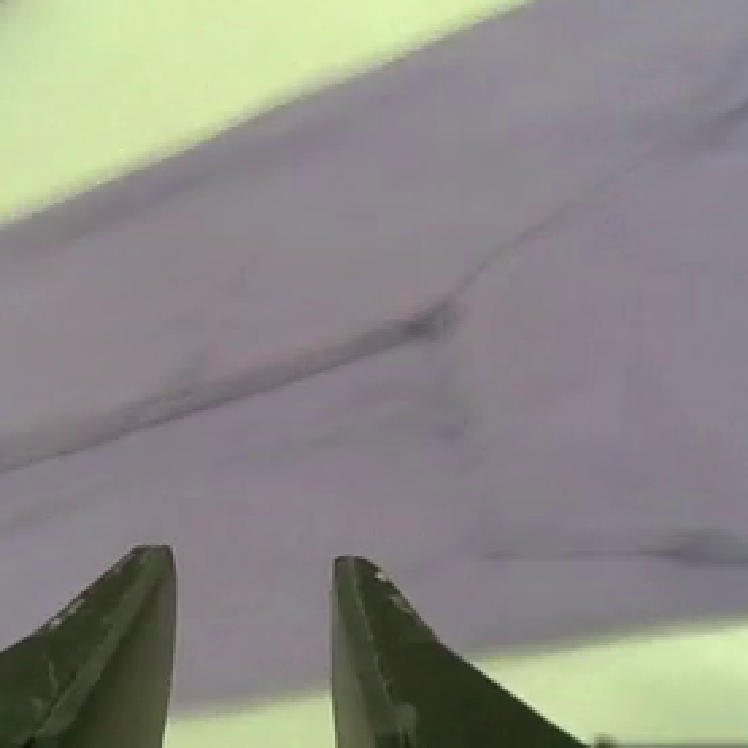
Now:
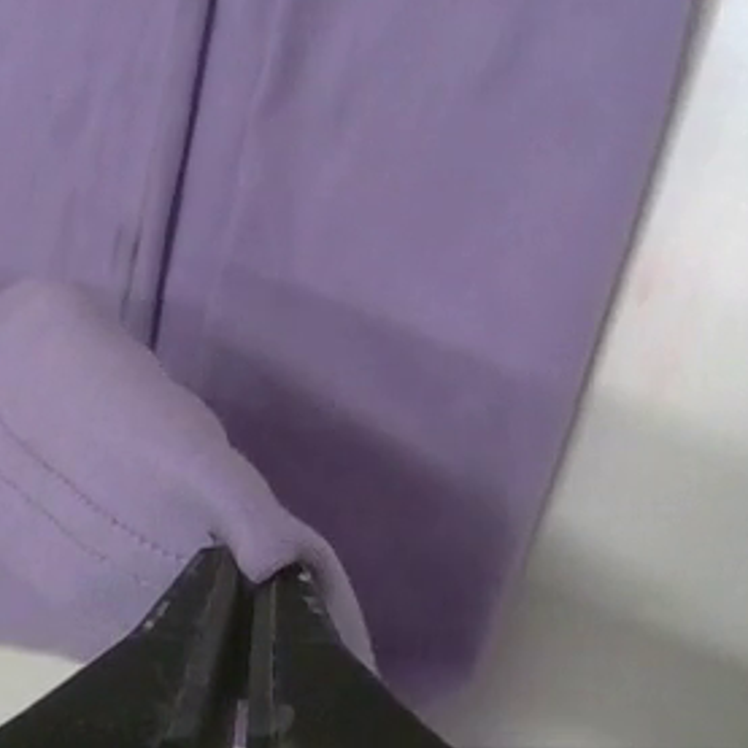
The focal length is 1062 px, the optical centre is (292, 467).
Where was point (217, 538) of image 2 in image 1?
moved
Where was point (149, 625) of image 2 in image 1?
on the gripper
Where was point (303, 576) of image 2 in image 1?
on the gripper
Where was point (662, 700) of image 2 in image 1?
out of view
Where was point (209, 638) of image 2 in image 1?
on the gripper
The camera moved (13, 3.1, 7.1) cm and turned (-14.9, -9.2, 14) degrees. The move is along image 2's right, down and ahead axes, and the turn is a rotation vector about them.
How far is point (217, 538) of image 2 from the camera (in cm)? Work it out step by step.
Match in image 1: it moved, so can't triangulate
Depth by eye ≈ 15.3 cm
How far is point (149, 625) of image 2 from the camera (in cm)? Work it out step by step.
Match in image 1: it moves with the camera, so can't triangulate
Depth by eye ≈ 11.2 cm
